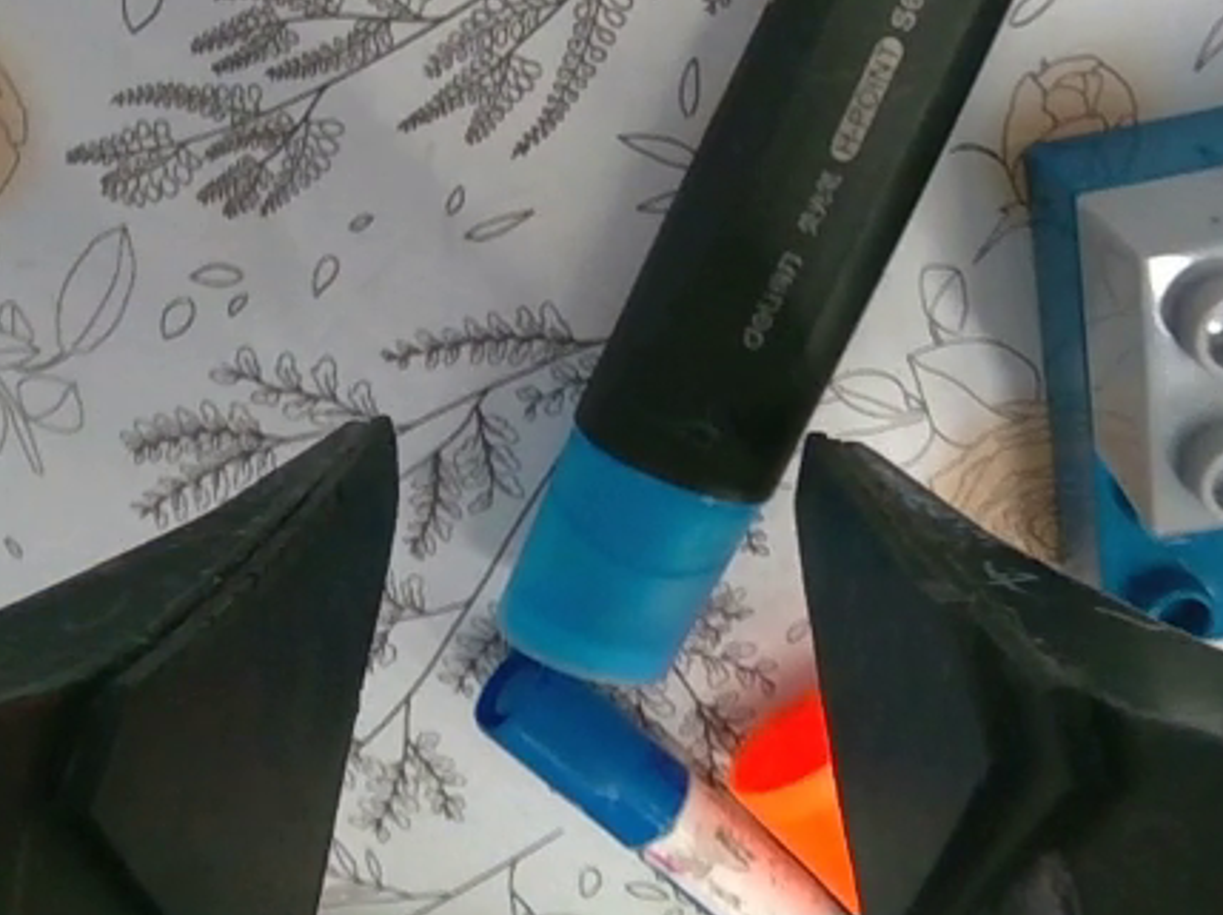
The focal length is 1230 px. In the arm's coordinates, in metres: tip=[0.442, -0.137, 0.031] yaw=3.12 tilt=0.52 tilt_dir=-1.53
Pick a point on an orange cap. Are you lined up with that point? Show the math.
Orange cap: pixel (788, 756)
Where the gripper would land: (587, 457)
Gap right in the picture: about 0.028 m
Gap up in the picture: about -0.052 m
Picture right, in the arm's axes = (cos(yaw), sin(yaw)) = (cos(3.12), sin(3.12)) = (-1.000, 0.022)
Picture up, in the arm's axes = (-sin(yaw), cos(yaw)) = (-0.022, -1.000)
Move = gap right * picture right + gap up * picture up = 0.028 * (-1.000, 0.022) + (-0.052) * (-0.022, -1.000) = (-0.027, 0.053) m
New position = tip + move = (0.442, -0.137) + (-0.027, 0.053) = (0.415, -0.084) m
Length of the move = sqrt((-0.027)^2 + 0.053^2) = 0.059 m
Lined up (within 0.02 m)? 0.059 >= 0.02, so no
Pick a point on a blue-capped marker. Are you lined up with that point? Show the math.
Blue-capped marker: pixel (853, 75)
Where the gripper would land: (587, 457)
Gap right in the picture: about 0.029 m
Gap up in the picture: about 0.048 m
Picture right, in the arm's axes = (cos(yaw), sin(yaw)) = (cos(3.12), sin(3.12)) = (-1.000, 0.022)
Picture up, in the arm's axes = (-sin(yaw), cos(yaw)) = (-0.022, -1.000)
Move = gap right * picture right + gap up * picture up = 0.029 * (-1.000, 0.022) + 0.048 * (-0.022, -1.000) = (-0.030, -0.047) m
New position = tip + move = (0.442, -0.137) + (-0.030, -0.047) = (0.412, -0.184) m
Length of the move = sqrt((-0.030)^2 + (-0.047)^2) = 0.056 m
Lined up (within 0.02 m)? 0.056 >= 0.02, so no
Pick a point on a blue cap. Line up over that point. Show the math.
Blue cap: pixel (628, 545)
Where the gripper would land: (587, 457)
Gap right in the picture: about 0.005 m
Gap up in the picture: about -0.011 m
Picture right, in the arm's axes = (cos(yaw), sin(yaw)) = (cos(3.12), sin(3.12)) = (-1.000, 0.022)
Picture up, in the arm's axes = (-sin(yaw), cos(yaw)) = (-0.022, -1.000)
Move = gap right * picture right + gap up * picture up = 0.005 * (-1.000, 0.022) + (-0.011) * (-0.022, -1.000) = (-0.005, 0.011) m
New position = tip + move = (0.442, -0.137) + (-0.005, 0.011) = (0.437, -0.126) m
Length of the move = sqrt((-0.005)^2 + 0.011^2) = 0.012 m
Lined up to begin with (within 0.02 m)? 0.012 < 0.02, so yes
